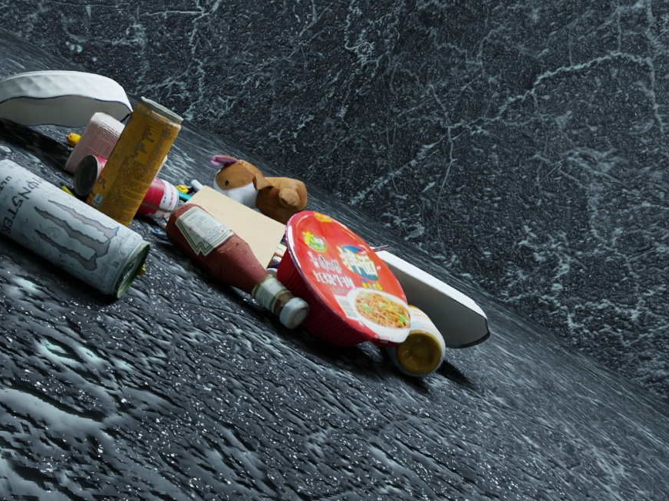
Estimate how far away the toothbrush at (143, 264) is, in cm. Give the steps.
Opposite edges: (66, 185), (144, 272)
Physical span parallel to the image plane ≈ 12.4 cm
Apparent span = √((144 - 66)² + (272 - 185)²) = 117 px
Focal length ≈ 710 px
Distance = focal length × physical span / apparent span = 710 × 12.4 / 117 = 75.2 cm
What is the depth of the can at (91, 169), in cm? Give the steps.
Opposite edges: (74, 172), (178, 203)
Physical span parallel to the image plane ≈ 14.0 cm
Apparent span = √((178 - 74)² + (203 - 172)²) = 109 px
Distance = focal length × physical span / apparent span = 710 × 14.0 / 109 = 91.2 cm
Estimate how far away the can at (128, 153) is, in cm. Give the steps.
Opposite edges: (164, 106), (106, 214)
Physical span parallel to the image plane ≈ 14.2 cm
Apparent span = √((164 - 106)² + (214 - 106)²) = 123 px
Distance = focal length × physical span / apparent span = 710 × 14.2 / 123 = 82.0 cm
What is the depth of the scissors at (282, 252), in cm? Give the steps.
Opposite edges: (268, 266), (388, 246)
Physical span parallel to the image plane ≈ 16.7 cm
Apparent span = √((388 - 268)² + (266 - 246)²) = 122 px
Distance = focal length × physical span / apparent span = 710 × 16.7 / 122 = 97.2 cm
